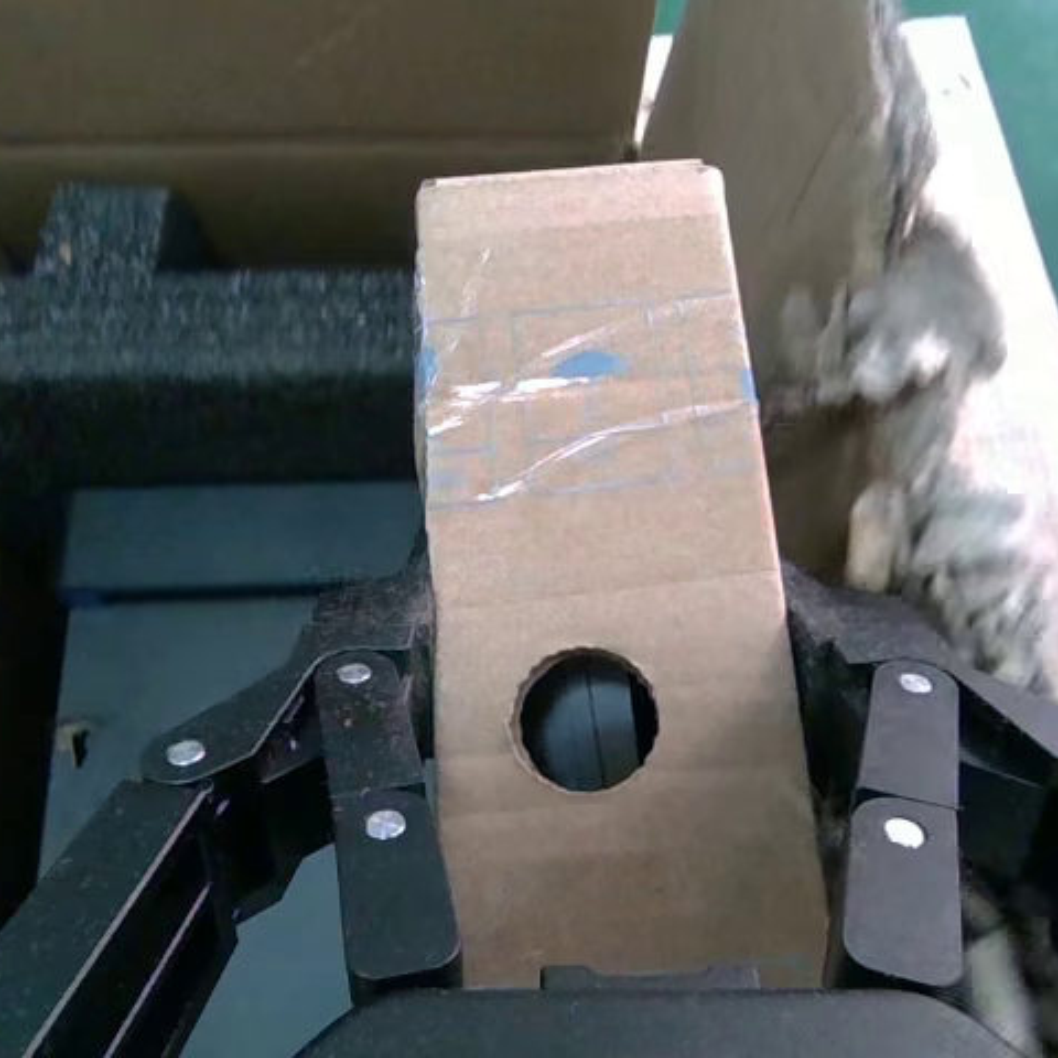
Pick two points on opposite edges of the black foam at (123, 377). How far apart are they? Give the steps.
Real size ≈ 10.1 cm
Edges: (90, 188), (142, 486)
Size in the image = √((142 − 90)² + (486 − 188)²) = 303 px
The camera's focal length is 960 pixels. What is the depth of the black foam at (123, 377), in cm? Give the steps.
Distance from the camera = focal length × real size ÷ size in the image = 960 × 10.1 ÷ 303 = 32.0 cm
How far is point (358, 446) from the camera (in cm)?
33.4
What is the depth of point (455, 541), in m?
0.138
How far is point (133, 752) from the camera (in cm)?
34.9
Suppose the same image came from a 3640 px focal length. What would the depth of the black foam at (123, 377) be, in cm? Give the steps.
Distance from the camera = focal length × real size ÷ size in the image = 3640 × 10.1 ÷ 303 = 121.3 cm
